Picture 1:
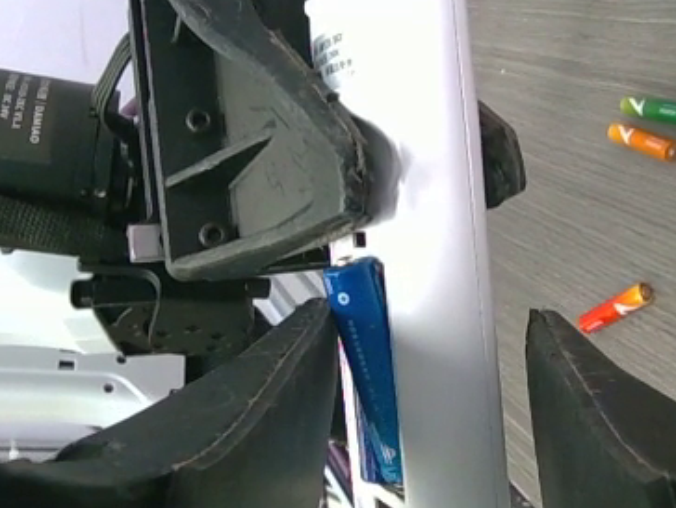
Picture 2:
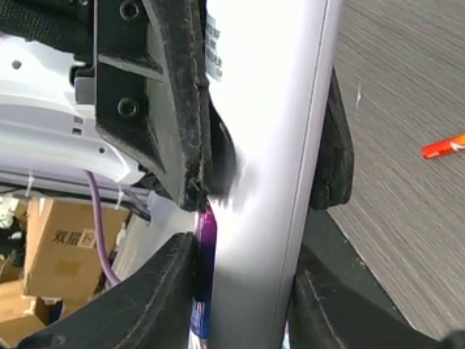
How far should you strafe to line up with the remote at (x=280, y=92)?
My estimate is 0.9 centimeters right.
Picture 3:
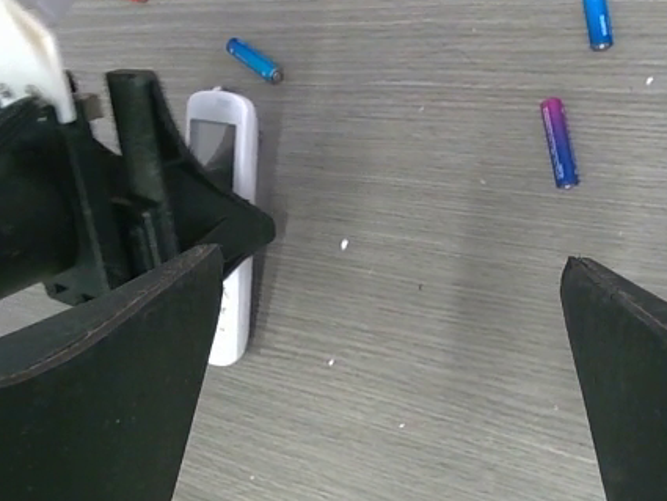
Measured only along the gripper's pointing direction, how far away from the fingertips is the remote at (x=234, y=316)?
The remote at (x=234, y=316) is 7.3 centimeters ahead.
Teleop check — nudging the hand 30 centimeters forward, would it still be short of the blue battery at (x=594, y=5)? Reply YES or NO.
NO
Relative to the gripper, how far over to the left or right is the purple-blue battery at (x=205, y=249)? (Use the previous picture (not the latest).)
0.7 centimeters left, roughly.
